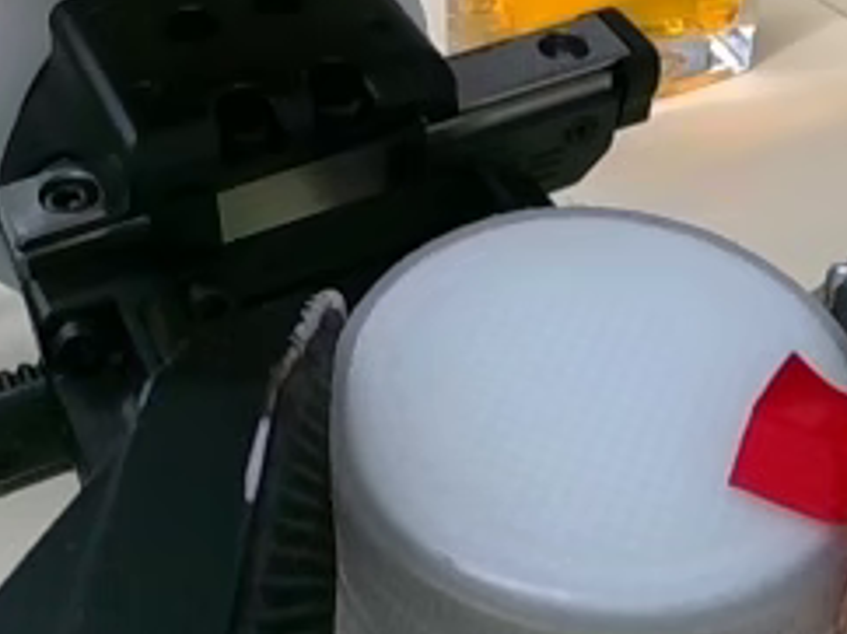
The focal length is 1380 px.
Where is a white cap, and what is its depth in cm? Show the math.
Position in the image: (593, 632)
Edges: (337, 503), (823, 524)
Size in pixels = sqrt((823 - 337)^2 + (524 - 503)^2) = 486 px
True size ≈ 3.0 cm
Depth = focal length * true size / size in pixels = 1380 * 3.0 / 486 = 8.5 cm
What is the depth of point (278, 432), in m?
0.077
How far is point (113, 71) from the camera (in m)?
0.138
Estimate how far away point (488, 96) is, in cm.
15.2
